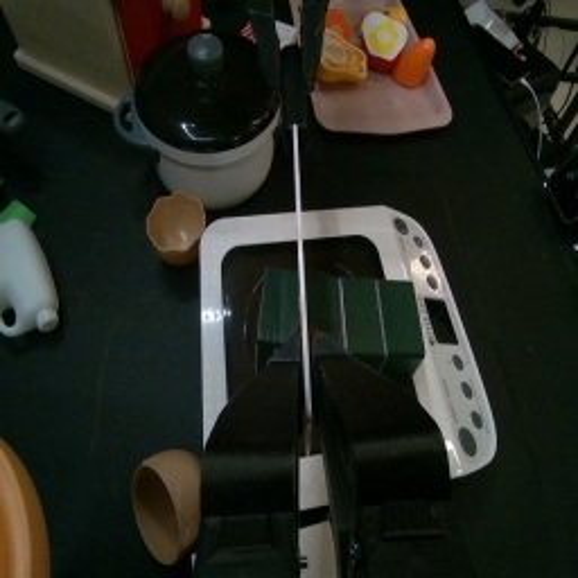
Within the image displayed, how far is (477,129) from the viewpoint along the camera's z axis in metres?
0.364

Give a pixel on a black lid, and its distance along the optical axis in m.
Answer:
(208, 102), 0.250 m

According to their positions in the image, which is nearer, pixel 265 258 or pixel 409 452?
pixel 409 452

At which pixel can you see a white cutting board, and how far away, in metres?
(441, 339), 0.243 metres

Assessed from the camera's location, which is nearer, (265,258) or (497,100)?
(265,258)

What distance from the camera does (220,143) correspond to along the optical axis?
24.5cm

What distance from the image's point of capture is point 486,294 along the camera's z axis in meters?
0.280

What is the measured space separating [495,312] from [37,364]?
32.8cm

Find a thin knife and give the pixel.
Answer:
[299,204]

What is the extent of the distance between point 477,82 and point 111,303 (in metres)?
0.414

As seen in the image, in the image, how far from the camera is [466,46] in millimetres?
428

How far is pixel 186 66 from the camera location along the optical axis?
0.850 ft

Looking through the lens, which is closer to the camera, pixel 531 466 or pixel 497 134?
pixel 531 466

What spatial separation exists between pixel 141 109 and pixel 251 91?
0.079 m

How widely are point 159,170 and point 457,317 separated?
235mm

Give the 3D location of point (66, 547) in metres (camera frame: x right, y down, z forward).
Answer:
(-0.121, 0.104, 0.189)

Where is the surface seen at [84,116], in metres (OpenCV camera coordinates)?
(-0.189, -0.120, 0.321)

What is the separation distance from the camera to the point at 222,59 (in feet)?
0.828

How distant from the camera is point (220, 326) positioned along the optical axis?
227mm

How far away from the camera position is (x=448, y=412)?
21.6cm

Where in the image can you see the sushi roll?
(337, 317)
